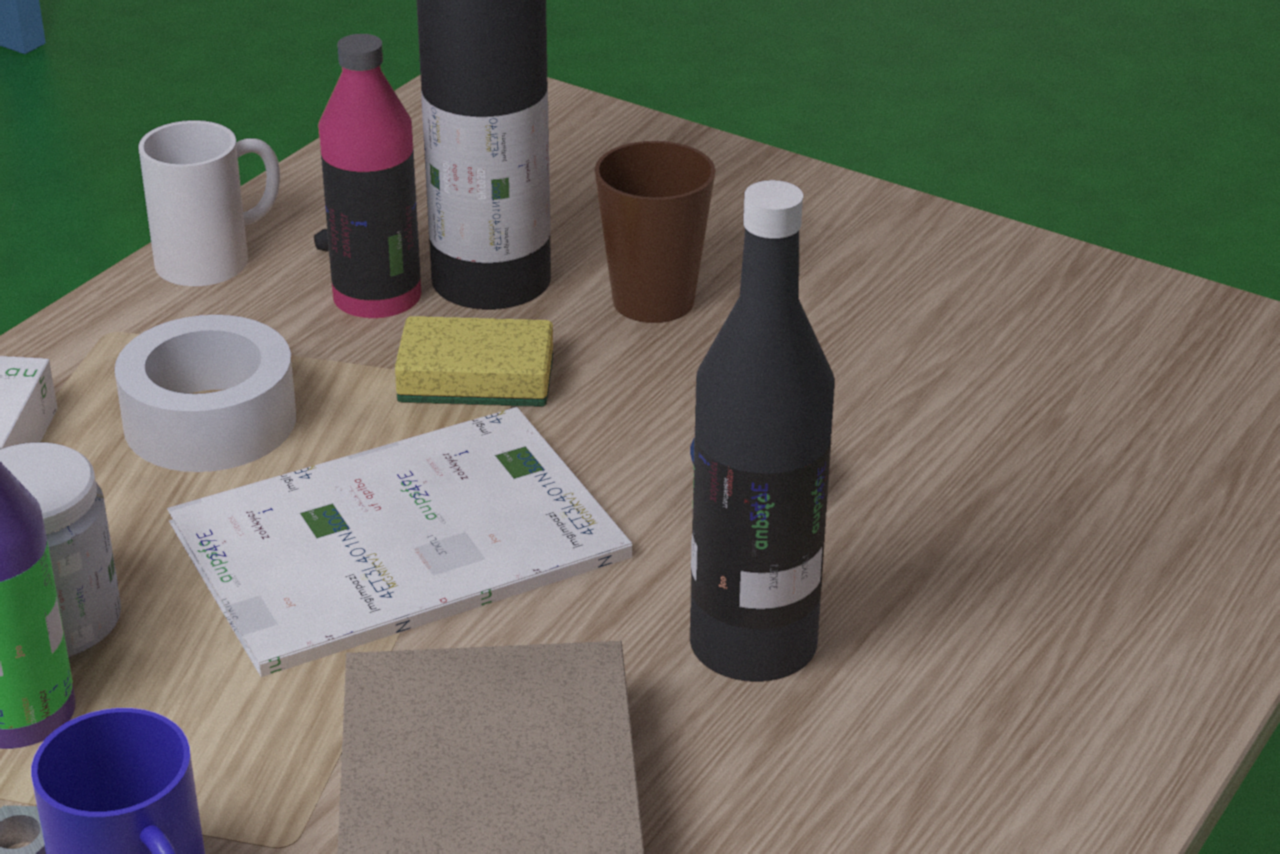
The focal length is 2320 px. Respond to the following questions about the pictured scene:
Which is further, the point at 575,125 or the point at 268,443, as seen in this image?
the point at 575,125

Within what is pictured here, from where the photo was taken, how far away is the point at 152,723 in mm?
1178

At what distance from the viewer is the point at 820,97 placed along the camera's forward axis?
325.5 cm

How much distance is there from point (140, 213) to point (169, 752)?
1892 mm

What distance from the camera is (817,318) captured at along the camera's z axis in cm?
166.4

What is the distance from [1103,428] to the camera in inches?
61.20

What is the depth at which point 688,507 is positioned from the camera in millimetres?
1480

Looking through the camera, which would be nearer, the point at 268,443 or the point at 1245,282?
the point at 268,443

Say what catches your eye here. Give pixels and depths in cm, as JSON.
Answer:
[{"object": "book", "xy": [394, 539], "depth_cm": 143.2}, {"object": "bottle", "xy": [761, 462], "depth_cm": 125.4}]

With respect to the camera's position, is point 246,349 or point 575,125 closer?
point 246,349

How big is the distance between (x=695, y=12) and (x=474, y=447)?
2074mm

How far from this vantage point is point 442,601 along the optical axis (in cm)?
138.4

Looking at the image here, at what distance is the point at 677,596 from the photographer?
1.41m

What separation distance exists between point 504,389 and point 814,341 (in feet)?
1.20

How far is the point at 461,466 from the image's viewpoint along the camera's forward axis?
1.50 metres

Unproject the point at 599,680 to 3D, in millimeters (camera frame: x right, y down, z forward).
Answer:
(-22, 140, 1279)

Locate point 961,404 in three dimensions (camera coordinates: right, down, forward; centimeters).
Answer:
(21.8, -1.5, 157.7)

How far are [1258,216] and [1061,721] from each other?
1817mm
